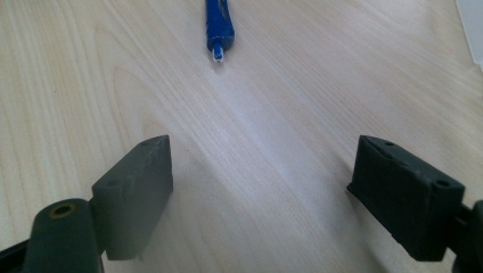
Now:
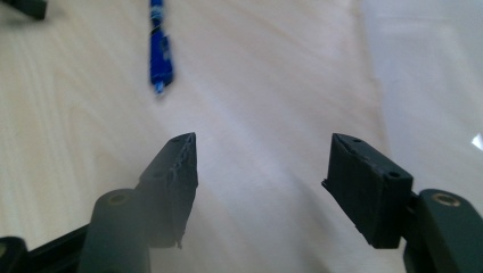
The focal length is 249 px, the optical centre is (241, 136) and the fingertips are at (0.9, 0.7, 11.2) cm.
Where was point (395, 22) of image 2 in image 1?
out of view
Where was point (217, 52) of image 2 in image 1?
[282, 19]
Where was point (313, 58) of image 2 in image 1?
[396, 35]
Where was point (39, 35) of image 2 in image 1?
out of view
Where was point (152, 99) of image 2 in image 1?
[209, 65]
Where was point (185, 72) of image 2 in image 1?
[246, 38]
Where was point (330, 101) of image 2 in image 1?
[421, 86]
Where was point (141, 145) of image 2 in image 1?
[198, 116]
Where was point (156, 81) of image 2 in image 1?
[214, 45]
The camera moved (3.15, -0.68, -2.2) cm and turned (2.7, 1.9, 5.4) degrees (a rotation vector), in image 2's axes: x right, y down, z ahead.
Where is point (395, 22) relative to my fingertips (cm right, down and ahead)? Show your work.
In image 1: out of view, so can't triangulate
Estimated depth: about 19.8 cm
Right of the camera: about 12.5 cm
Down from the camera: about -9.2 cm
Offset = (right, down, depth) - fingertips = (12.5, -9.2, 19.8) - (0.9, 0.7, 11.2) = (11.6, -9.9, 8.6) cm
Would closing now pinch that exact spot? no
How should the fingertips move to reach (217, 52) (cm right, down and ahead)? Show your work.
In image 1: (282, 19)
Lens distortion: small
With the camera's turn undone = (282, 19) rotated by (-2.7, -1.9, -5.4) degrees = (262, 31)
Parallax in x = 262 - 217 = 45 px
Pixels from centre = 262 - 241 = 21 px
Depth = (focal length * move right - pixels from centre * move ahead) / parallax = (249 * 3.15 - 21 * (-2.2)) / 45 = (784.35 - (-46.2)) / 45 = 830.55 / 45 = 18.5 cm
Right of the camera = (x - centre x) * depth / focal length = (217 - 241) * 18.5 / 249 = -1.8 cm
Down from the camera = (y - centre y) * depth / focal length = (52 - 136) * 18.5 / 249 = -6.2 cm
Offset = (right, down, depth) - fingertips = (-1.8, -6.2, 18.5) - (0.9, 0.7, 11.2) = (-2.7, -6.9, 7.3) cm
Would closing now pinch that exact spot? no
